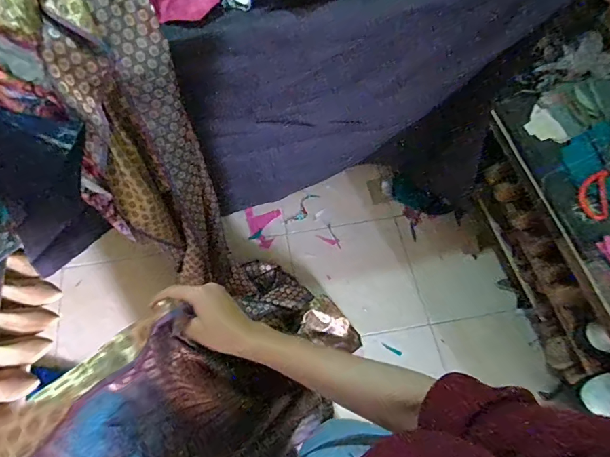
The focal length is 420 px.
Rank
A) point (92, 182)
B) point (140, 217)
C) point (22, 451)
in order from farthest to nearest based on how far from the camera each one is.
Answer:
1. point (140, 217)
2. point (92, 182)
3. point (22, 451)

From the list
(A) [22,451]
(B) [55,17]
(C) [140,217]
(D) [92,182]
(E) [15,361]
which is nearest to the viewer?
(A) [22,451]

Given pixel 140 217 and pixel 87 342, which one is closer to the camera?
pixel 140 217

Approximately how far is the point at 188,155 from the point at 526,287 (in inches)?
37.82

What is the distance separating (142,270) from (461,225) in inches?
42.36

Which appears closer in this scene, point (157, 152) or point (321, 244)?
point (157, 152)

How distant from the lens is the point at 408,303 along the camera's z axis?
1.390 meters

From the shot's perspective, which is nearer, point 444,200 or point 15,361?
point 15,361

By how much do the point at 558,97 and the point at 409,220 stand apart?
639 mm

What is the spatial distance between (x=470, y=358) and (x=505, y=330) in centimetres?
13.3

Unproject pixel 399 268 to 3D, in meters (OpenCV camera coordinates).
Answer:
(0.314, 0.134, 1.433)

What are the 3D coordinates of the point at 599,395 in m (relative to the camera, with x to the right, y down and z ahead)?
(0.555, 0.317, 0.837)

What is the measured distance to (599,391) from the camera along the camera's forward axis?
0.837 m

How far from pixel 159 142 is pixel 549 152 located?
2.594 feet

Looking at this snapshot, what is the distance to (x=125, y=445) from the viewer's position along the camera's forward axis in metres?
0.512

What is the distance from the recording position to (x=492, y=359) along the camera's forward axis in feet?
4.100

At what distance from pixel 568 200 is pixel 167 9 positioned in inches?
32.46

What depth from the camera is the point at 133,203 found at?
0.817m

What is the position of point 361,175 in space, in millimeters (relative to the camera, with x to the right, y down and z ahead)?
(202, -195, 1547)

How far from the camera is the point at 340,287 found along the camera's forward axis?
1.398m

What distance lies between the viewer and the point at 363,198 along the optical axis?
1536 millimetres

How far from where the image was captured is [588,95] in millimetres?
908

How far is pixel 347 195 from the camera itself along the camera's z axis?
1537 millimetres
